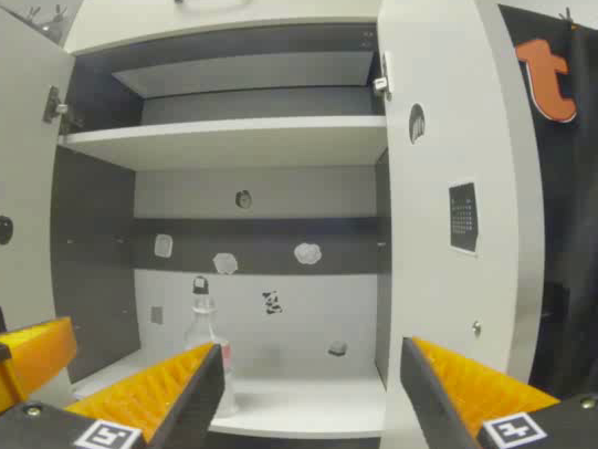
**Question:** distance camera point column 350, row 359
Roughly is fine. Tell me briefly.
**Answer:** Somewhere near 0.72 m.

**Question:** Judging from the image, how far is point column 478, row 401 from point column 350, row 359? Roughly is fine. Answer in a sentence.
**Answer:** My estimate is 0.68 m.

**Question:** Distance from camera: which is greater, point column 478, row 401 or point column 262, row 403? Answer in a sentence.
**Answer:** I think point column 262, row 403.

**Question:** Along the viewing direction, how far away is point column 91, row 174? Roughly is fine. Tell me briefly.
**Answer:** About 0.54 m.

**Question:** For this photo, is point column 455, row 94 or point column 83, row 380 closer to the camera? Answer in a sentence.
**Answer:** That's point column 455, row 94.

**Question:** How long would a straight line from point column 91, row 174 to point column 83, row 380 be? Roughly is fine. Tell me briefly.
**Answer:** ~0.41 m

**Question:** Less than 0.4 m from the camera: is that where point column 352, row 419 is? Answer yes or no.
**Answer:** No

